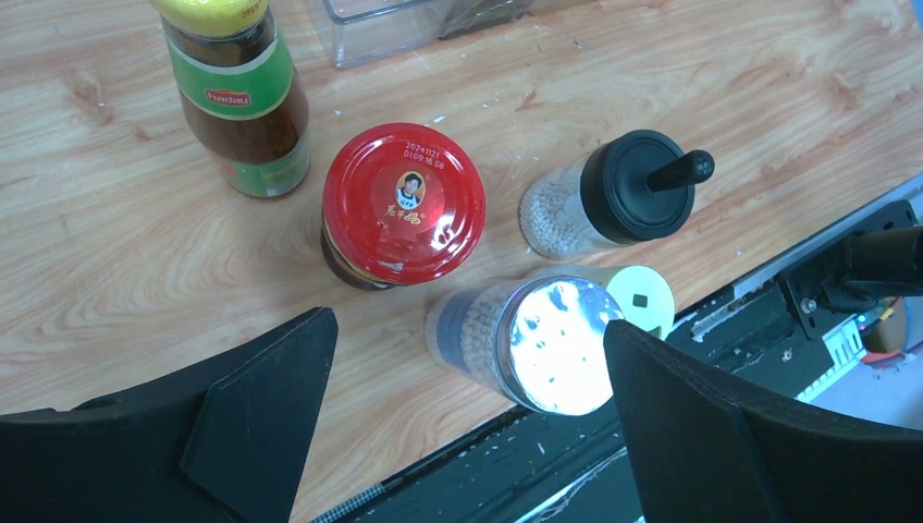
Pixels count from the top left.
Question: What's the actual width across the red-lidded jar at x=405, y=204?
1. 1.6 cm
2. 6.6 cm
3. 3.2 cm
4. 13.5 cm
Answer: 2. 6.6 cm

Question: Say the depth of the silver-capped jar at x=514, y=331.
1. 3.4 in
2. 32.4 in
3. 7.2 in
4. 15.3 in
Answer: 3. 7.2 in

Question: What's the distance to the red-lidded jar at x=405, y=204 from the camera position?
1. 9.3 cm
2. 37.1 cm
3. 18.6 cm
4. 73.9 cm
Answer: 3. 18.6 cm

